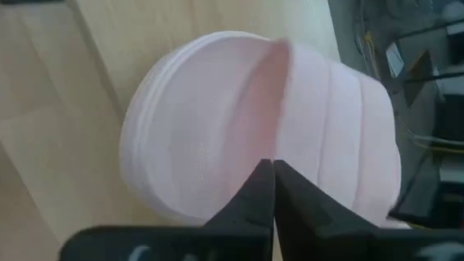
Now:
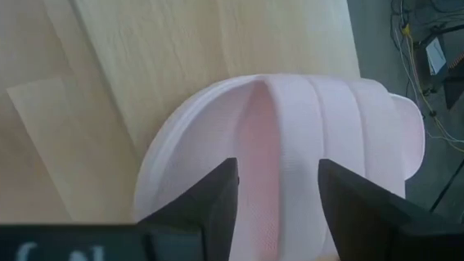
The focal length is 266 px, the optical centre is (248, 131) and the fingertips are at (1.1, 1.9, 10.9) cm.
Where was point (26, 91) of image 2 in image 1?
[13, 125]
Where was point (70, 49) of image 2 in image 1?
[58, 77]
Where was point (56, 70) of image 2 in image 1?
[43, 100]
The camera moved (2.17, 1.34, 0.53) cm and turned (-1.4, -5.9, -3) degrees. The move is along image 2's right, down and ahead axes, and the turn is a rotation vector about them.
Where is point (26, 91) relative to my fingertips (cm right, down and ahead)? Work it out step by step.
Same point in image 1: (13, 125)
Lens distortion: small
Without the rotation = (13, 125) rotated by (1.4, 5.9, 3) degrees = (58, 109)
Disparity in x = 58 − 26 = 32 px
Pixels from centre = 58 − 248 = -190 px
Depth = (focal length × move right − pixels from centre × move ahead) / disparity = (266 × 2.17 − (-190) × 0.53) / 32 = (577.22 − (-100.7)) / 32 = 677.92 / 32 = 21.2 cm
Right of the camera ≈ -18.0 cm
Down from the camera ≈ -3.2 cm
Offset = (right, down, depth) − fingertips = (-18.0, -3.2, 21.2) − (1.1, 1.9, 10.9) = (-19.1, -5.1, 10.3) cm
If I closed now, would that point be between the fingertips? no
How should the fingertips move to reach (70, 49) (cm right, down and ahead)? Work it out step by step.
Same point in image 1: (58, 77)
Lens distortion: small
Without the rotation = (58, 77) rotated by (1.4, 5.9, 3) degrees = (99, 65)
Disparity in x = 99 − 70 = 29 px
Pixels from centre = 99 − 248 = -149 px
Depth = (focal length × move right − pixels from centre × move ahead) / disparity = (266 × 2.17 − (-149) × 0.53) / 29 = (577.22 − (-78.97)) / 29 = 656.19 / 29 = 22.6 cm
Right of the camera ≈ -15.3 cm
Down from the camera ≈ -7.0 cm
Offset = (right, down, depth) − fingertips = (-15.3, -7.0, 22.6) − (1.1, 1.9, 10.9) = (-16.4, -8.9, 11.7) cm
If I closed now, would that point be between the fingertips? no
